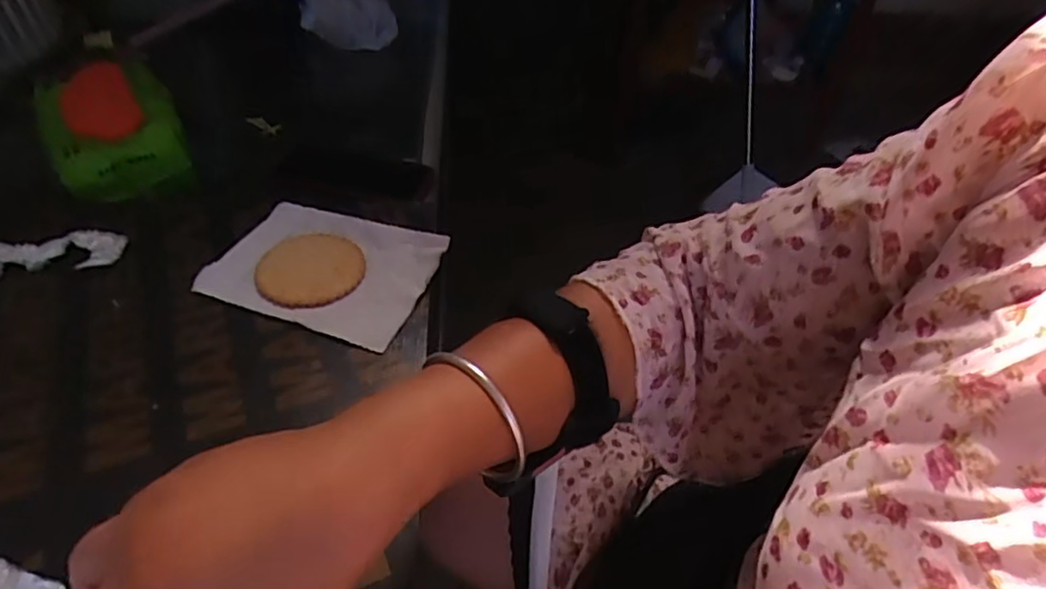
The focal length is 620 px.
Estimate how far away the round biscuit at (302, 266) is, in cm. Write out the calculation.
Edges: (253, 271), (366, 271)
Physical span ≈ 8.4 cm
Apparent span = 366 - 253 = 113 px
Depth = focal length * physical span / apparent span = 620 * 8.4 / 113 = 46.1 cm
